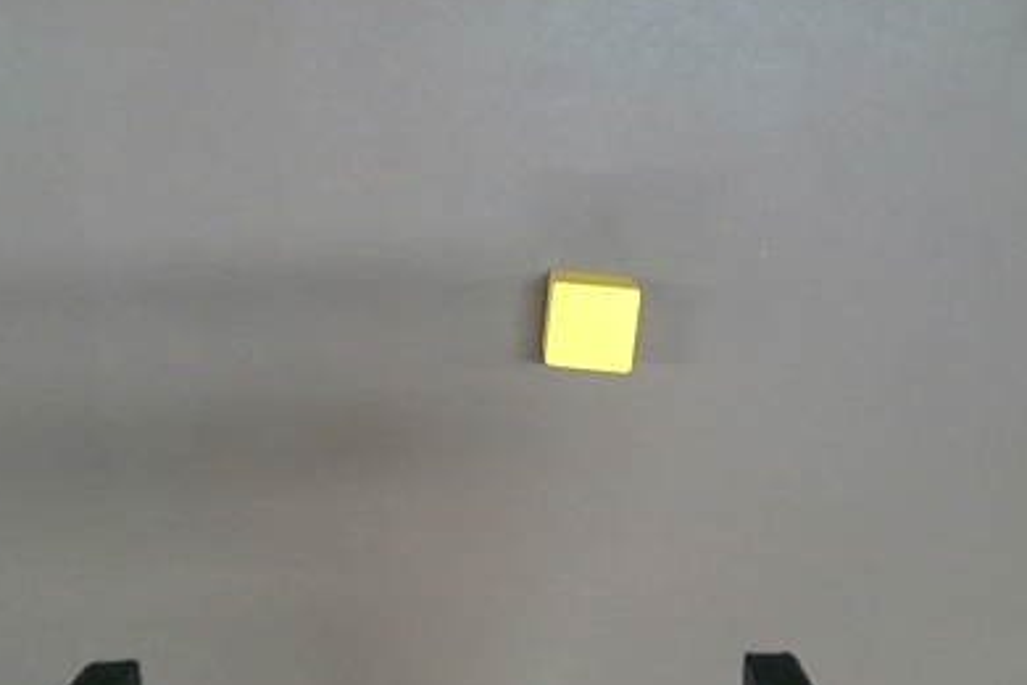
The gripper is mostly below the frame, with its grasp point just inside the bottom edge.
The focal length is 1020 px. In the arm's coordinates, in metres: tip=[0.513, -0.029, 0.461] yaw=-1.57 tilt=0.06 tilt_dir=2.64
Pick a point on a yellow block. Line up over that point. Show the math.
Yellow block: at (591, 306)
Going straight down, the gripper lands at: (508, 274)
Gap right in the picture ≈ 0.047 m
Gap up in the picture ≈ -0.012 m
Picture right, in the arm's axes = (cos(yaw), sin(yaw)) = (cos(-1.57), sin(-1.57)) = (0.001, -1.000)
Picture up, in the arm's axes = (-sin(yaw), cos(yaw)) = (1.000, 0.001)
Move = gap right × picture right + gap up × picture up = 0.047 × (0.001, -1.000) + (-0.012) × (1.000, 0.001) = (-0.012, -0.047) m
Target = tip + move = (0.513, -0.029) + (-0.012, -0.047) = (0.501, -0.076) m
Length of the move = √((-0.012)² + (-0.047)²) = 0.049 m
Lined up before moving (within 0.02 m)? 0.049 ≥ 0.02, so no
